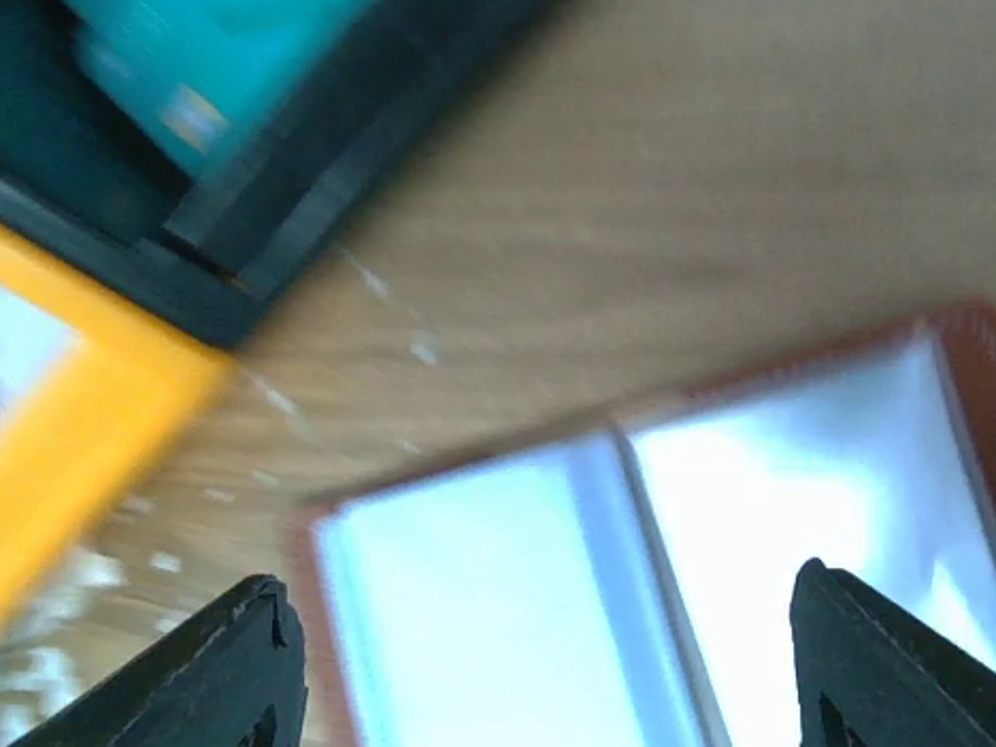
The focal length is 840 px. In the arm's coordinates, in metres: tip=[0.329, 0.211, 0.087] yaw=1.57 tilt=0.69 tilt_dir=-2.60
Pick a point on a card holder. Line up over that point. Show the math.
Card holder: pixel (888, 452)
Spot straight below the gripper: (694, 540)
Gap right in the image ~ 0.036 m
Gap up in the image ~ 0.017 m
Image right, in the arm's axes = (cos(yaw), sin(yaw)) = (cos(1.57), sin(1.57)) = (0.001, 1.000)
Image up, in the arm's axes = (-sin(yaw), cos(yaw)) = (-1.000, 0.001)
Move = gap right * image right + gap up * image up = 0.036 * (0.001, 1.000) + 0.017 * (-1.000, 0.001) = (-0.017, 0.036) m
New position = tip + move = (0.329, 0.211) + (-0.017, 0.036) = (0.312, 0.247) m
Distance to move = sqrt((-0.017)**2 + 0.036**2) = 0.040 m
Lined up before the move (within 0.02 m)? 0.040 >= 0.02, so no
